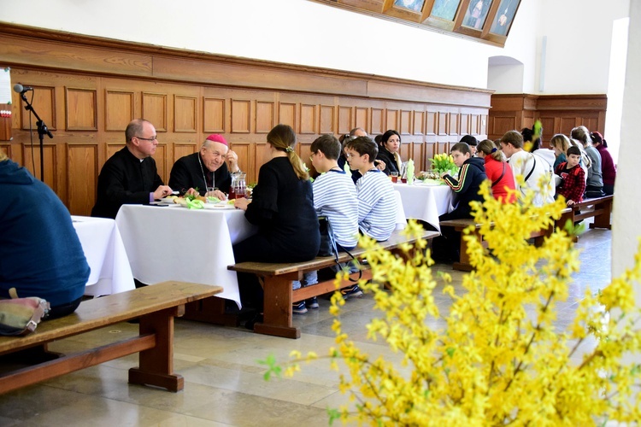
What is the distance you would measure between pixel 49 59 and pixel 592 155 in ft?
25.3

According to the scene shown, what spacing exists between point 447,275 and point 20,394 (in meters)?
3.06

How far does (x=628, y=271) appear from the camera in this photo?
1.31 m

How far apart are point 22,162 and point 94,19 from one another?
58.6 inches

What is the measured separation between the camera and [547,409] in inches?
52.4

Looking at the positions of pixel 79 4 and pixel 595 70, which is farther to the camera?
pixel 595 70

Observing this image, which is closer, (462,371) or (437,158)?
(462,371)

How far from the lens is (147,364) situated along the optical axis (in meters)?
4.11

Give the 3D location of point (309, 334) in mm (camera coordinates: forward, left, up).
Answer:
(5242, 72, -816)

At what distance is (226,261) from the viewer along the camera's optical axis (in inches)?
205

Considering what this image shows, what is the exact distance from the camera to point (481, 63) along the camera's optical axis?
14.0 m

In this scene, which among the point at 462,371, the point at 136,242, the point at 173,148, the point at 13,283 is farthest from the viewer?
the point at 173,148

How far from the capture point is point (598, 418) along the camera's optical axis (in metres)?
3.01

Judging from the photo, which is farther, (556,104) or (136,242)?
(556,104)

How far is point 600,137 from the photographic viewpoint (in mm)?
12055

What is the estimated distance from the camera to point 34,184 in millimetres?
3375

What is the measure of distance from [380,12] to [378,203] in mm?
5570

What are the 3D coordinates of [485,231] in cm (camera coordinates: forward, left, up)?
(150, -32, -3)

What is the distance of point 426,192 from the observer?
775 cm

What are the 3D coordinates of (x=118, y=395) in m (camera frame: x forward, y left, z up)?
(3.94, 1.03, -0.93)

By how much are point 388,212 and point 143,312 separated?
289cm

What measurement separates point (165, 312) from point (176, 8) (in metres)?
4.67

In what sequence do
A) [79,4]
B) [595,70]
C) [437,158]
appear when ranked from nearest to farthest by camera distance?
[79,4]
[437,158]
[595,70]
